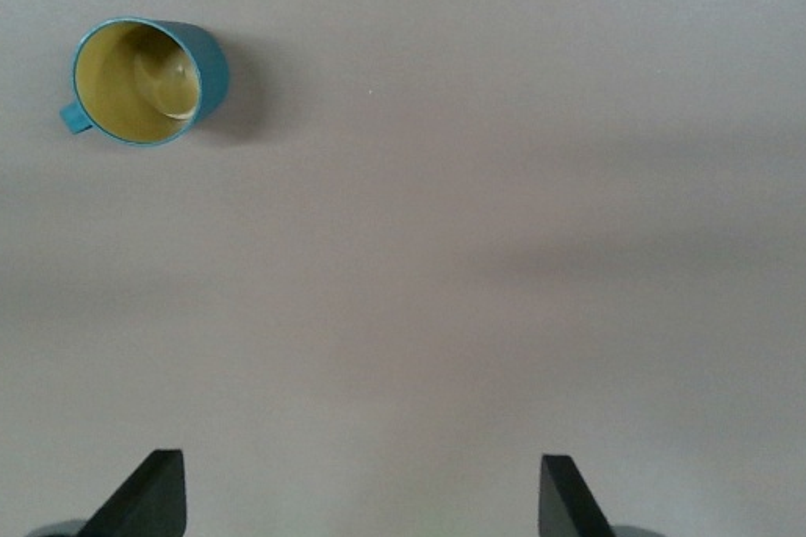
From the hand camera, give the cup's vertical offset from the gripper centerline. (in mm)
The cup is 155 mm up.
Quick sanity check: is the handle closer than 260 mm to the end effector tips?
No.
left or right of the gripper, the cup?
Hmm, left.
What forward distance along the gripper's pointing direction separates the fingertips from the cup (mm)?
Roughly 337 mm ahead of the tips.
